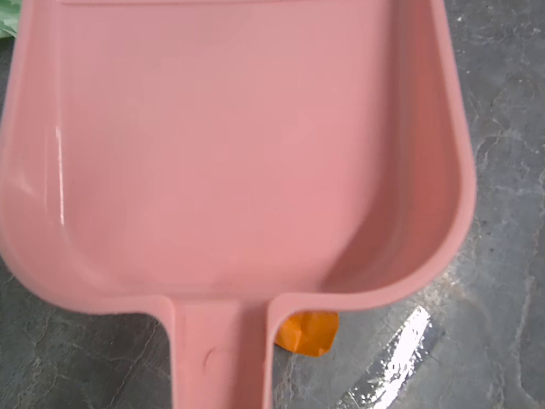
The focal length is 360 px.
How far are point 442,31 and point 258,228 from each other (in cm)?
8.3

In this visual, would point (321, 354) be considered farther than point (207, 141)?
Yes

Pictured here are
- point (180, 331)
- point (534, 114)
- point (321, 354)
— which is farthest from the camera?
point (534, 114)

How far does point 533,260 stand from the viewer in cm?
22.4

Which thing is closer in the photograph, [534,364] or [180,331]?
[180,331]

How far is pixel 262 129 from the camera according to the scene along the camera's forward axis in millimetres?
138

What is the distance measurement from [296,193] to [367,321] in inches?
3.85

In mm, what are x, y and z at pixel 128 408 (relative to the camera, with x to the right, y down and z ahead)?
(-72, 95, 162)

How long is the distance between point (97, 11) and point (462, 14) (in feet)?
0.826

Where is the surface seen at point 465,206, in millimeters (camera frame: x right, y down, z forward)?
(49, 2, 102)

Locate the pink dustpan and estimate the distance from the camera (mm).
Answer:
(233, 143), 136 mm

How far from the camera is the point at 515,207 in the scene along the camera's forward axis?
0.235 m

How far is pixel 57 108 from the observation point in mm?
129

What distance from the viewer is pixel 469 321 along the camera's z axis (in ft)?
0.672

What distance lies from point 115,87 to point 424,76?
109 millimetres

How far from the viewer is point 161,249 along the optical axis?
124 millimetres

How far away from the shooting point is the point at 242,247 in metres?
0.127

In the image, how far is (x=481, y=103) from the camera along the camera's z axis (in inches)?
10.25
